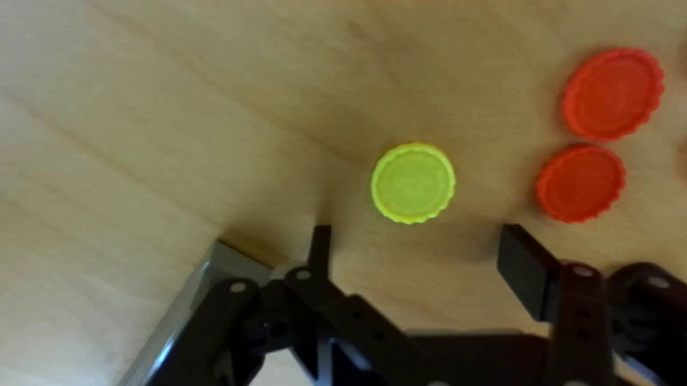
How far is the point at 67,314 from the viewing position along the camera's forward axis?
184 mm

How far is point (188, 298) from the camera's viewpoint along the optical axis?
152 mm

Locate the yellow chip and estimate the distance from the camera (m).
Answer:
[413,184], 0.149 m

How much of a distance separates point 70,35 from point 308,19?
81 mm

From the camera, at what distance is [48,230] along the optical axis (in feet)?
0.542

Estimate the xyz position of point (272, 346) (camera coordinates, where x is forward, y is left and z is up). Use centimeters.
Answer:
(11.6, 2.2, -4.4)

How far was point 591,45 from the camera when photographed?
0.133 m

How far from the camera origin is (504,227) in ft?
0.515

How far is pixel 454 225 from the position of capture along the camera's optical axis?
16.4cm

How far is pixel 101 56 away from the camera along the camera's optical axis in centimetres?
13.5

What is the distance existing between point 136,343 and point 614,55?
23.3 centimetres

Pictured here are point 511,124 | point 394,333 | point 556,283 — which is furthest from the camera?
point 511,124

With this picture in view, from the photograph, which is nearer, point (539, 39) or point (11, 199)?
point (539, 39)

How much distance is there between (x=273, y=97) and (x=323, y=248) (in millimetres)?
57

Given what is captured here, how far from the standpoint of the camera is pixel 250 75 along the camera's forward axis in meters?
0.138

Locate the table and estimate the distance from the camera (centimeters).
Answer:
[134, 161], 15.2 centimeters

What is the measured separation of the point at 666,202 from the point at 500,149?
7.4 centimetres

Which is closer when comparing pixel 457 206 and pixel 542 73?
pixel 542 73

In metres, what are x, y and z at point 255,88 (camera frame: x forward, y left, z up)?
(0.140, 0.032, 0.038)
